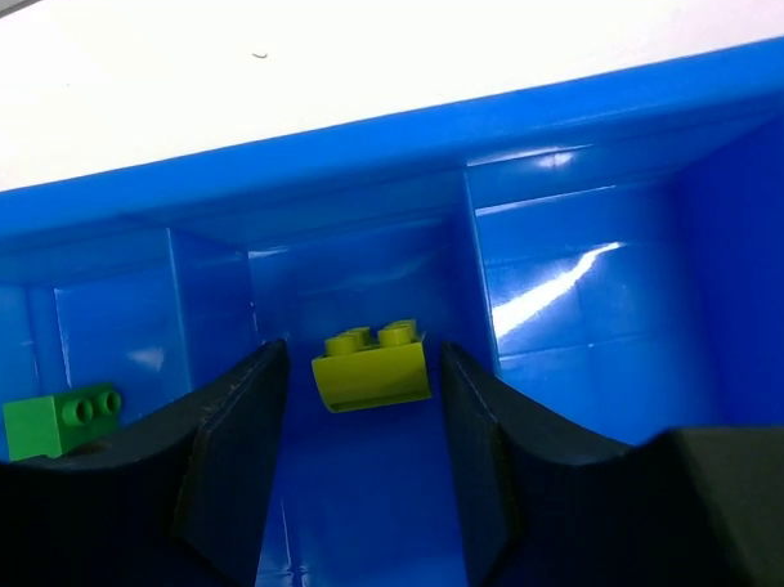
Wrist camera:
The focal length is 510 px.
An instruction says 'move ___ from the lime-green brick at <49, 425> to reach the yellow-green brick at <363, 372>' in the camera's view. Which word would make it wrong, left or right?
Left.

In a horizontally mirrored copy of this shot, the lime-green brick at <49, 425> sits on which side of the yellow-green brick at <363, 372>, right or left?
Right.

